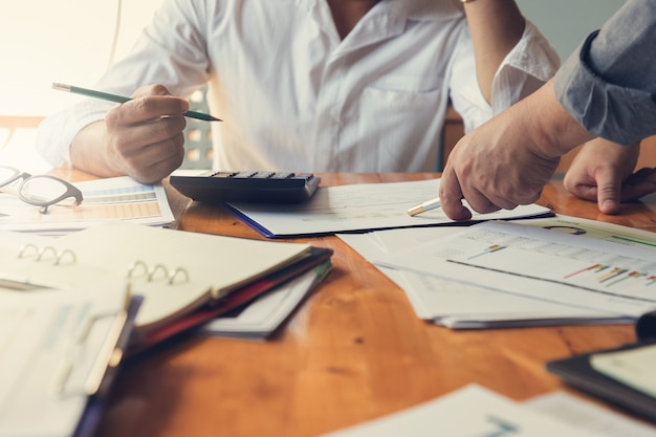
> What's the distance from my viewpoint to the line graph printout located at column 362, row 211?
The distance between the camera and the line graph printout located at column 362, row 211 comes out to 1019 mm.
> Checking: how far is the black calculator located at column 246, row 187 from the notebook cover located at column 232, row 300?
Measured in 3D, the distance from the black calculator located at column 246, row 187 to the notebook cover located at column 232, row 300 is 284 mm.
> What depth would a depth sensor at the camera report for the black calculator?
The black calculator lies at roughly 1003 mm from the camera.
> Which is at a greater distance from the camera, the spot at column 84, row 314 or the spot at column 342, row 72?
For the spot at column 84, row 314 versus the spot at column 342, row 72, the deeper object is the spot at column 342, row 72.
